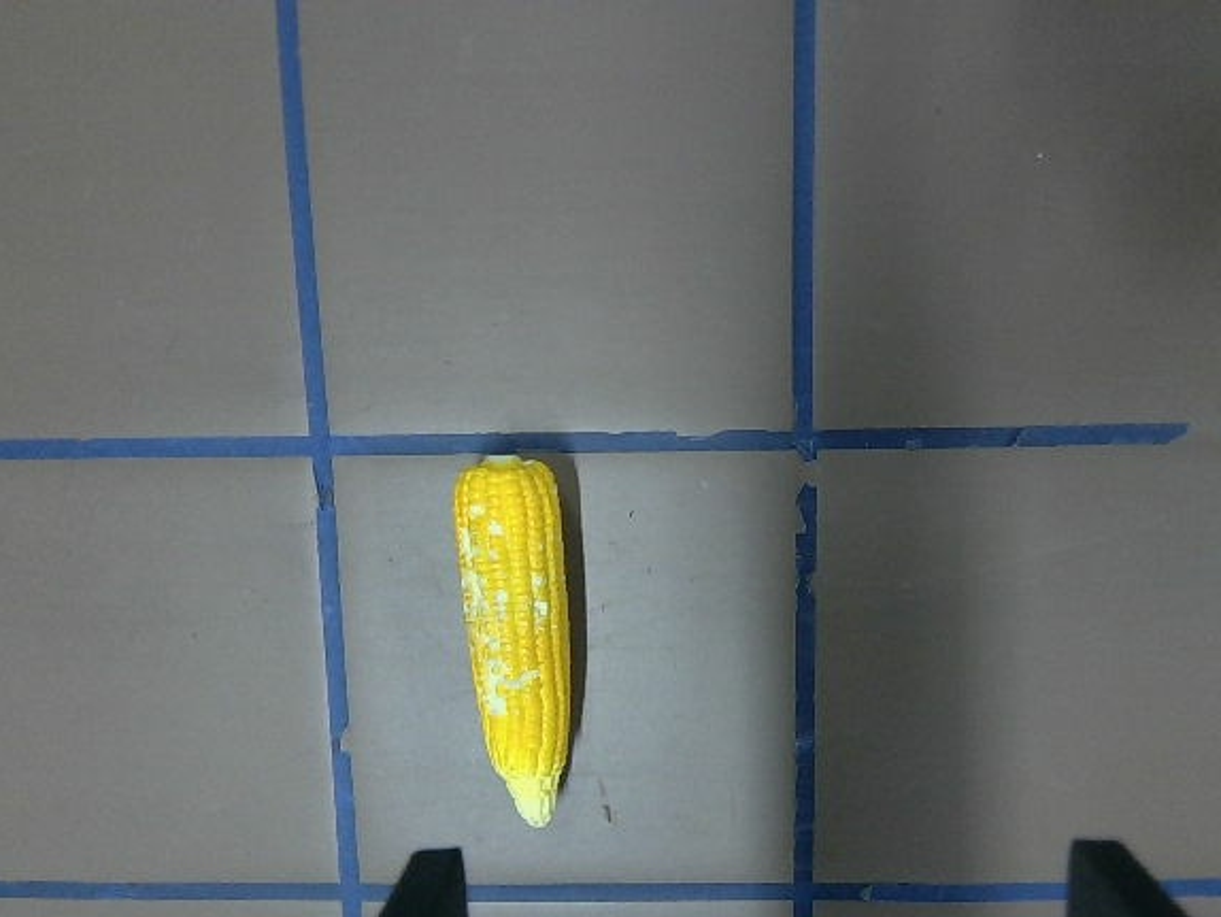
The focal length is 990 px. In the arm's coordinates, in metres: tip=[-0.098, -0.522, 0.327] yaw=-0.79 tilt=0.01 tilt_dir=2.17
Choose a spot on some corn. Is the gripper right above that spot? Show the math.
Corn: pixel (509, 526)
Where the gripper would land: (721, 556)
Error right in the image: about -0.095 m
Error up in the image: about 0.024 m
Image right, in the arm's axes = (cos(yaw), sin(yaw)) = (cos(-0.79), sin(-0.79)) = (0.704, -0.710)
Image up, in the arm's axes = (-sin(yaw), cos(yaw)) = (0.710, 0.704)
Move = error right * image right + error up * image up = -0.095 * (0.704, -0.710) + 0.024 * (0.710, 0.704) = (-0.050, 0.084) m
Goal = tip + move = (-0.098, -0.522) + (-0.050, 0.084) = (-0.148, -0.438) m
Distance to move = sqrt((-0.050)^2 + 0.084^2) = 0.098 m
Lined up (within 0.02 m)? 0.098 >= 0.02, so no
